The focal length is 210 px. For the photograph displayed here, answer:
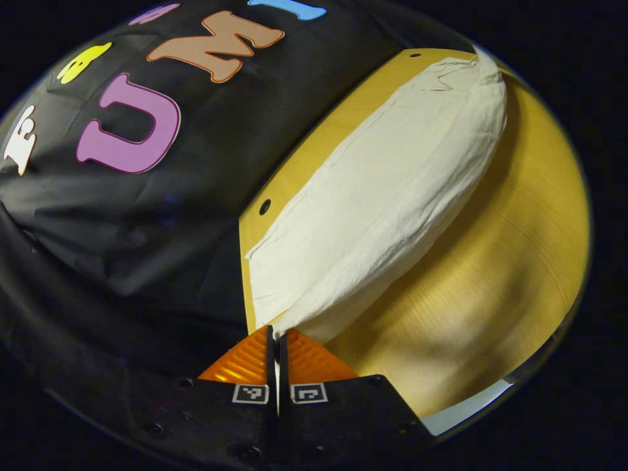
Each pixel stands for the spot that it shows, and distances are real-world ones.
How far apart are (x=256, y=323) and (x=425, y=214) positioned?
32.7cm

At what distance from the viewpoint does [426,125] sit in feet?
0.813

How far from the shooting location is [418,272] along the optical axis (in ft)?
0.628

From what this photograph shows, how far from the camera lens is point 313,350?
0.107 m

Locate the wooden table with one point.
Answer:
(487, 294)

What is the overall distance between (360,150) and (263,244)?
11.96 inches

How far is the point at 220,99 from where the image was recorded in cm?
39.4

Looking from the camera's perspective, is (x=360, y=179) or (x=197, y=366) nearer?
(x=360, y=179)

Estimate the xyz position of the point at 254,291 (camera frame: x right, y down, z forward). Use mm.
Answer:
(-117, 127, 391)

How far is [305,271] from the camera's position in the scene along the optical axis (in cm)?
31.4

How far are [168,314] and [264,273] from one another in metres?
0.475

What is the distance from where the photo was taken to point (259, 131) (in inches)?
19.98

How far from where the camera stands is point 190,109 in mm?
369

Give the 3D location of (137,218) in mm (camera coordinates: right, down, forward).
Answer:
(-501, -60, 441)

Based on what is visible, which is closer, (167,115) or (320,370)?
(320,370)

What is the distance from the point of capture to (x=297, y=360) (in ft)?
0.313

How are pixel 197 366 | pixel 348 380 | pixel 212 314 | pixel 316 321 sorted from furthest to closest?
pixel 212 314 → pixel 197 366 → pixel 316 321 → pixel 348 380

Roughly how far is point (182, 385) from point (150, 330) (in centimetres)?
63.1
